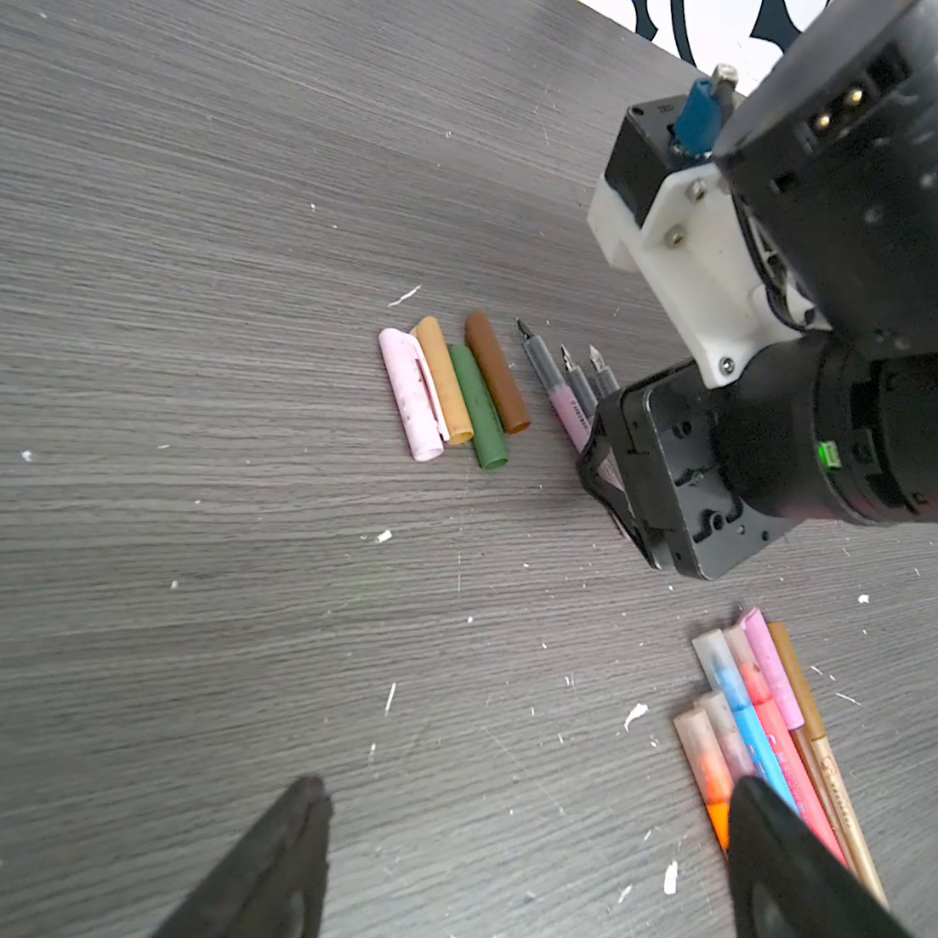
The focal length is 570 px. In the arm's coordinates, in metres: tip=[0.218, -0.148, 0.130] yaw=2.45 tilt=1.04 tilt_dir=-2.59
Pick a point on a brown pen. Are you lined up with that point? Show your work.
Brown pen: at (811, 738)
Going straight down, the gripper lands at: (340, 817)
Error right in the picture ≈ 0.230 m
Error up in the picture ≈ 0.031 m
Picture right, in the arm's axes = (cos(yaw), sin(yaw)) = (cos(2.45), sin(2.45)) = (-0.770, 0.638)
Picture up, in the arm's axes = (-sin(yaw), cos(yaw)) = (-0.638, -0.770)
Move = error right · picture right + error up · picture up = 0.230 · (-0.770, 0.638) + 0.031 · (-0.638, -0.770) = (-0.197, 0.123) m
Target = tip + move = (0.218, -0.148) + (-0.197, 0.123) = (0.021, -0.025) m
Distance to move = √((-0.197)² + 0.123²) = 0.232 m
Lined up (within 0.02 m)? 0.232 ≥ 0.02, so no
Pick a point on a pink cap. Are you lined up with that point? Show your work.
Pink cap: at (403, 352)
Going straight down, the gripper lands at: (340, 817)
Error right in the picture ≈ -0.001 m
Error up in the picture ≈ 0.172 m
Picture right, in the arm's axes = (cos(yaw), sin(yaw)) = (cos(2.45), sin(2.45)) = (-0.770, 0.638)
Picture up, in the arm's axes = (-sin(yaw), cos(yaw)) = (-0.638, -0.770)
Move = error right · picture right + error up · picture up = -0.001 · (-0.770, 0.638) + 0.172 · (-0.638, -0.770) = (-0.109, -0.133) m
Target = tip + move = (0.218, -0.148) + (-0.109, -0.133) = (0.109, -0.281) m
Distance to move = √((-0.109)² + (-0.133)²) = 0.172 m
Lined up (within 0.02 m)? 0.172 ≥ 0.02, so no
